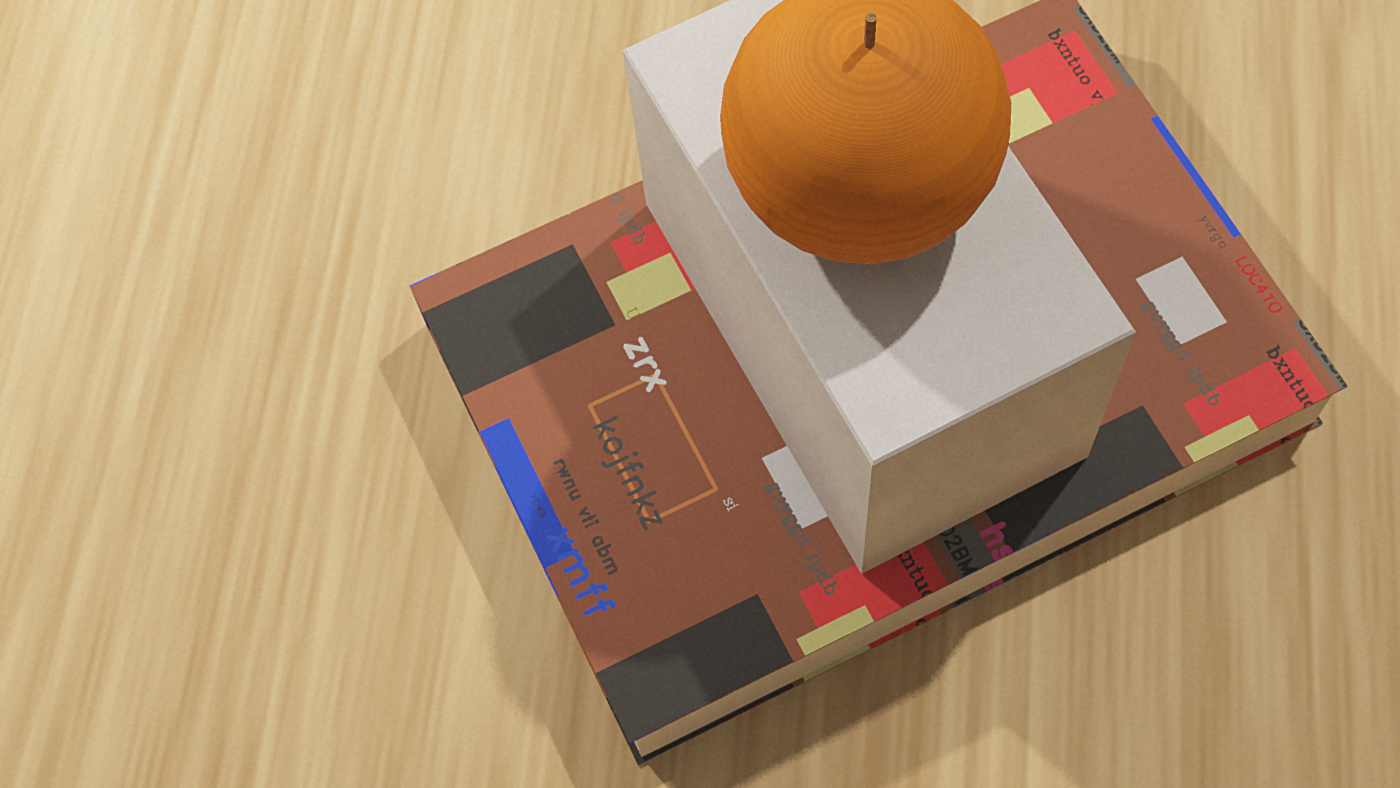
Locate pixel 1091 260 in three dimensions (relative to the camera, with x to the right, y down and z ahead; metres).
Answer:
(0.116, -0.040, 0.557)

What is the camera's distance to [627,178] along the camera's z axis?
0.609m

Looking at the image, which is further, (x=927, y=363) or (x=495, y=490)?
(x=495, y=490)

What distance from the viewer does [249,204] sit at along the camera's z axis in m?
0.612

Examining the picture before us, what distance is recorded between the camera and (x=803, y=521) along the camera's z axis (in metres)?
0.529

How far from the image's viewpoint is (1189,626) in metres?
0.540

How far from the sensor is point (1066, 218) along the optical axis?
1.846ft

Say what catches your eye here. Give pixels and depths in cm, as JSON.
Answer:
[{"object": "box", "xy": [885, 346], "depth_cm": 45.6}]

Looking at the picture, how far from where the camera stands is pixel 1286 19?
62.0 centimetres

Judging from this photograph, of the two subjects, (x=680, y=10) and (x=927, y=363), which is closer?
(x=927, y=363)

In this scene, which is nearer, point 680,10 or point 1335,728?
point 1335,728

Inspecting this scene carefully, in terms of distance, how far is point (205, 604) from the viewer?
0.558m

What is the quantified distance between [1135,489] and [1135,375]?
3.5 centimetres

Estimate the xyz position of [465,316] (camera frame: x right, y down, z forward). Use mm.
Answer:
(-70, -23, 559)

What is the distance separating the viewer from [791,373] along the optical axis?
0.483 m

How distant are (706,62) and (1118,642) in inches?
8.04

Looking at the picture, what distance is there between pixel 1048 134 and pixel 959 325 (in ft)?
0.460

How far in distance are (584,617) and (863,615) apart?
0.254ft
